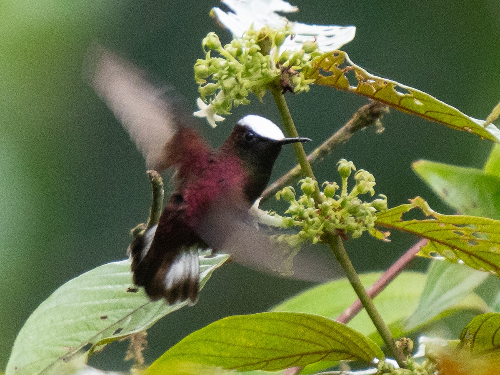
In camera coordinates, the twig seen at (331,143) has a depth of 28.9 cm.
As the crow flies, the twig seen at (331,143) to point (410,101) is 4.2 cm.
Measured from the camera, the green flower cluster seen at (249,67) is 24.0 cm away.
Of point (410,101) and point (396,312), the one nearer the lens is point (410,101).
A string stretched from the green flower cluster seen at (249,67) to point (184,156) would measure 7.3 cm.
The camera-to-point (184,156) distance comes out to 30.6 cm.
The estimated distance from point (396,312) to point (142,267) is 10.5 cm.
